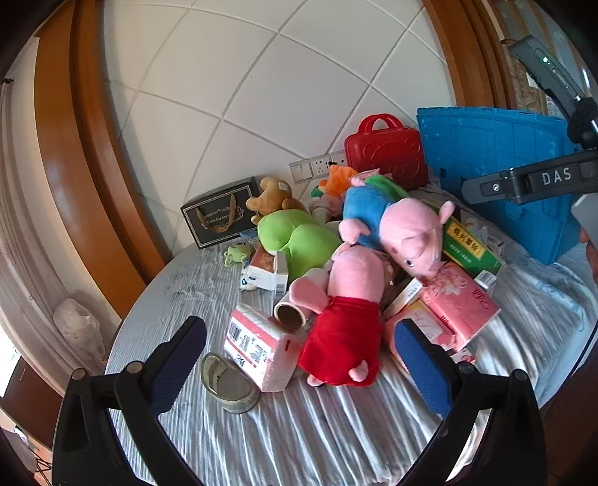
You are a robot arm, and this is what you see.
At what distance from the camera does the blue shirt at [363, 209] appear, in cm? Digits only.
30.7

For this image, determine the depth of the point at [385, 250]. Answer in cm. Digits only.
29.4

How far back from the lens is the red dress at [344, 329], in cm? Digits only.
24.5

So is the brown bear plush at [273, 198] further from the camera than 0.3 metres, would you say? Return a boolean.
True

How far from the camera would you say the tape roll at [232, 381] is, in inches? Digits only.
11.8

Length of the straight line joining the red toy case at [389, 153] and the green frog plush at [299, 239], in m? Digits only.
0.554

